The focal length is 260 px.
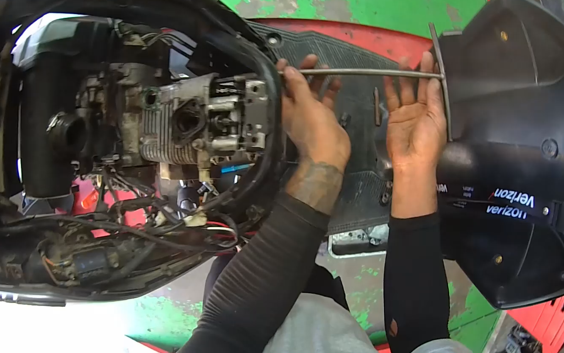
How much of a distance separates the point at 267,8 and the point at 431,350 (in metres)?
1.43

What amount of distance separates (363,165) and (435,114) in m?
0.25

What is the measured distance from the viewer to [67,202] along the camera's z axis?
762 millimetres

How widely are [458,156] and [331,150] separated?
0.23 m

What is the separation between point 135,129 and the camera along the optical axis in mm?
364

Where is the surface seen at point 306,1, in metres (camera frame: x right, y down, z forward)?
(0.140, -0.919, 1.144)

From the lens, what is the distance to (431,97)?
0.944 feet

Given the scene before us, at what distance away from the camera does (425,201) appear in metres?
0.29

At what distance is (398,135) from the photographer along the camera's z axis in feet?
1.04

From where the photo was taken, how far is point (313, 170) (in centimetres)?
29.4

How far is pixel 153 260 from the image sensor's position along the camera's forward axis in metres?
0.28

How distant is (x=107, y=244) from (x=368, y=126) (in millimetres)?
500

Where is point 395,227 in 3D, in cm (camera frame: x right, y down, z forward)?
(15.4, 6.6, 32.4)

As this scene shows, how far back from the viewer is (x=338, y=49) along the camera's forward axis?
0.48 m

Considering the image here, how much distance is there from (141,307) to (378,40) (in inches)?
73.82

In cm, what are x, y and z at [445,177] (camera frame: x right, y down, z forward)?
(28.7, -0.1, 39.0)

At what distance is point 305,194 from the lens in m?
0.29
